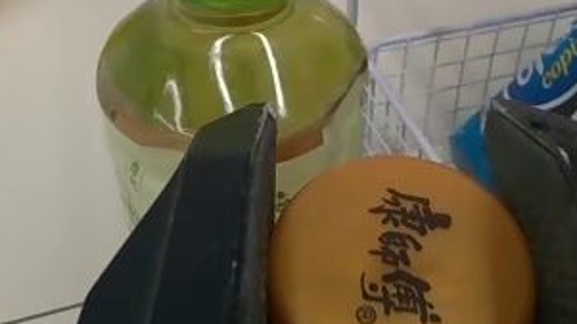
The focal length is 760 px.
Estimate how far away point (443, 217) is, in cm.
8.3
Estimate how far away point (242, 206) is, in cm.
7.2
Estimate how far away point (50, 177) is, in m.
0.295
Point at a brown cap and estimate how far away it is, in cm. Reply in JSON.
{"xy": [399, 303], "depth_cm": 7.4}
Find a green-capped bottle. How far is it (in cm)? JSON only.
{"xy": [229, 45], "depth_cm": 15.3}
